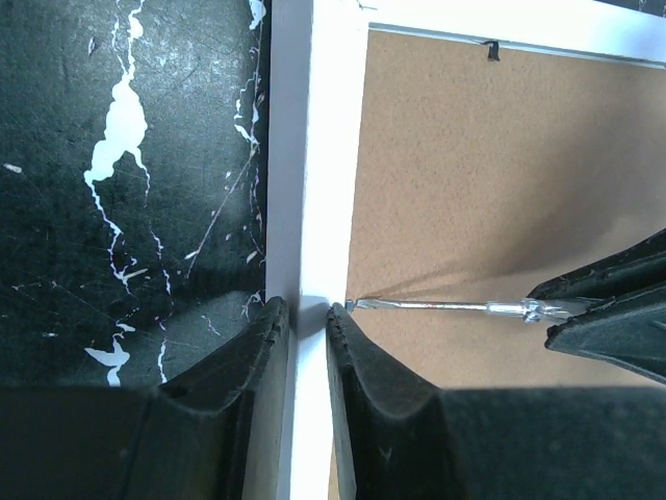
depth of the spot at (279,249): 0.148m.
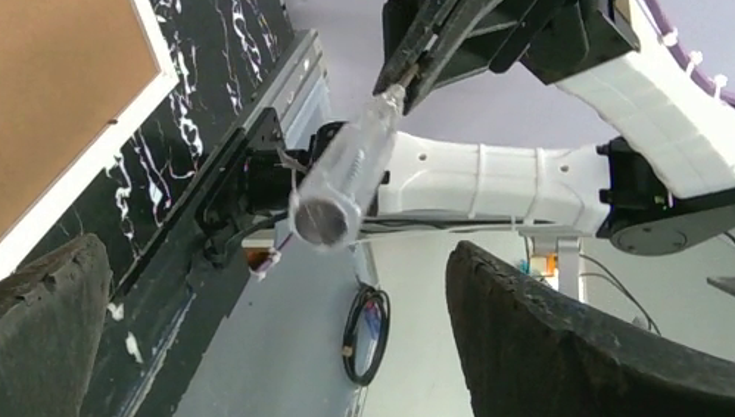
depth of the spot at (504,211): 0.572m.
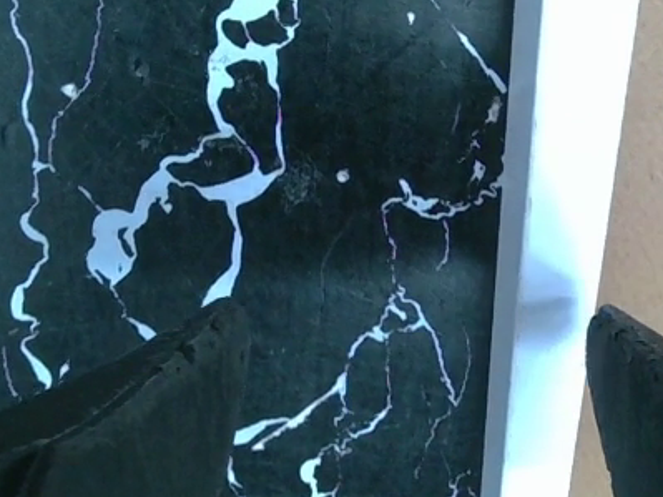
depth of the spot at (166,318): 0.188m.
